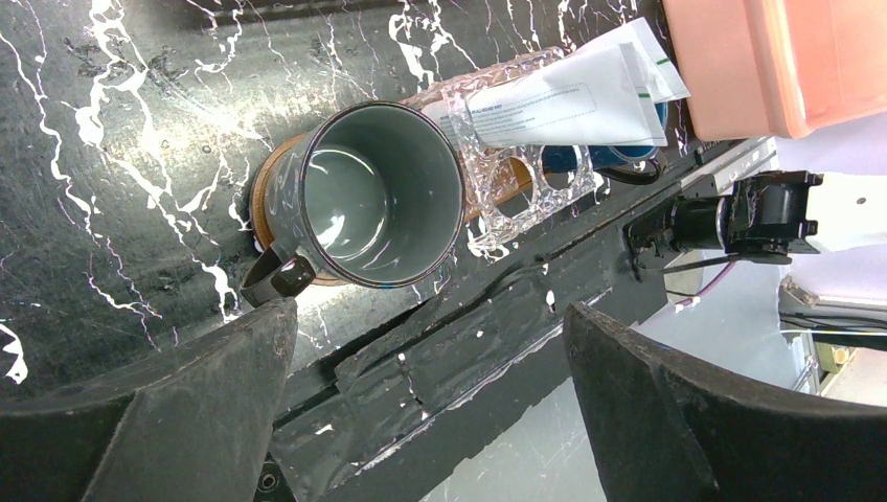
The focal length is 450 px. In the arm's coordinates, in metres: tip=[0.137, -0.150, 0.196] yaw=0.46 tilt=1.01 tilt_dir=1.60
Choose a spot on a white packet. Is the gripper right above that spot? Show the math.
White packet: at (581, 104)
Where the gripper would land: (279, 280)
Gap right in the picture ≈ 0.087 m
Gap up in the picture ≈ 0.086 m
Picture right, in the arm's axes = (cos(yaw), sin(yaw)) = (cos(0.46), sin(0.46)) = (0.896, 0.444)
Picture up, in the arm's axes = (-sin(yaw), cos(yaw)) = (-0.444, 0.896)
Move = gap right × picture right + gap up × picture up = 0.087 × (0.896, 0.444) + 0.086 × (-0.444, 0.896) = (0.040, 0.116) m
Target = tip + move = (0.137, -0.150) + (0.040, 0.116) = (0.177, -0.034) m
Distance to move = √(0.040² + 0.116²) = 0.123 m
Lined up (within 0.02 m)? 0.123 ≥ 0.02, so no
